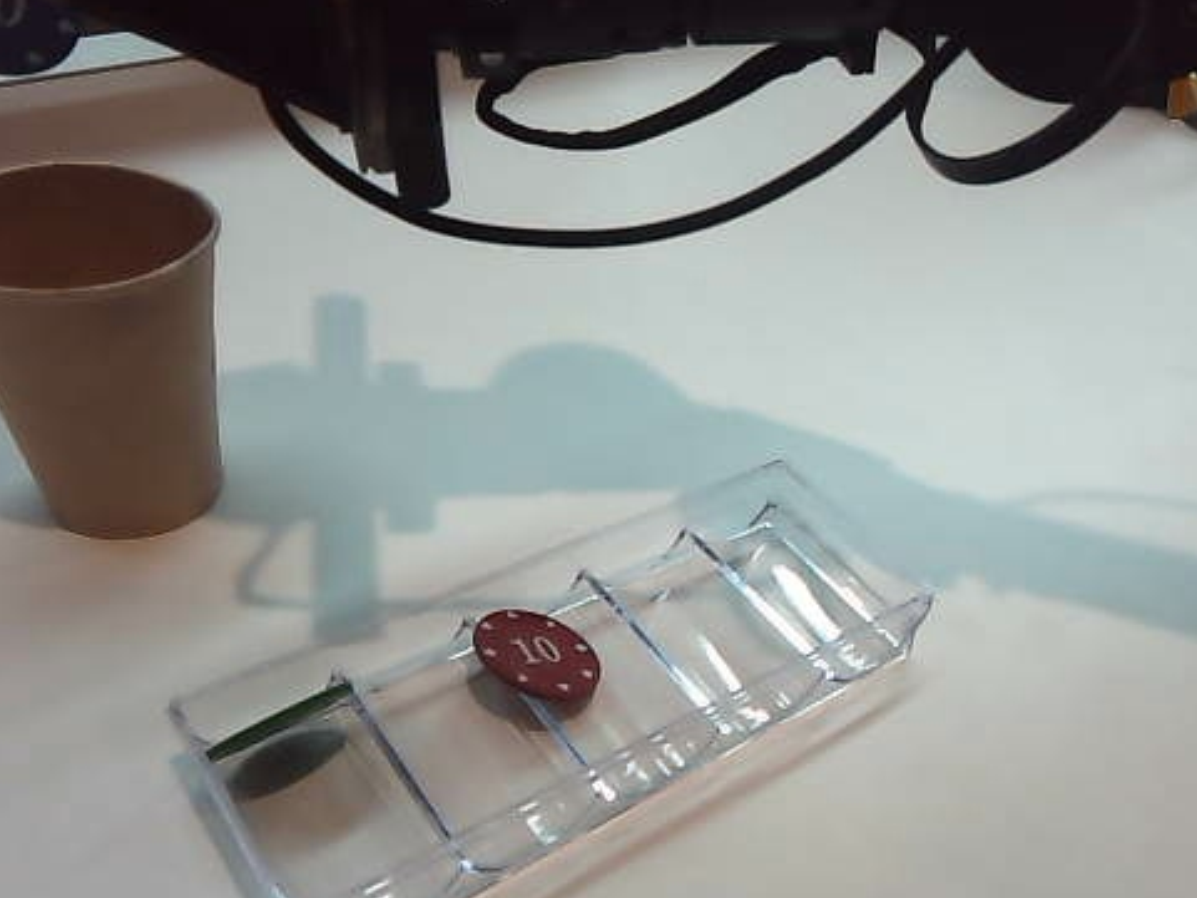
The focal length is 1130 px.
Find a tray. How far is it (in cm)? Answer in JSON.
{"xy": [377, 787], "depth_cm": 29.7}
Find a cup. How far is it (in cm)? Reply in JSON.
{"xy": [73, 267], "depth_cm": 33.9}
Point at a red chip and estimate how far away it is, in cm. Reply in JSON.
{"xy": [536, 652], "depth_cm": 32.9}
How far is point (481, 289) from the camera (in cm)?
48.4
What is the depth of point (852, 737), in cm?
33.1
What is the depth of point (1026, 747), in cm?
33.7
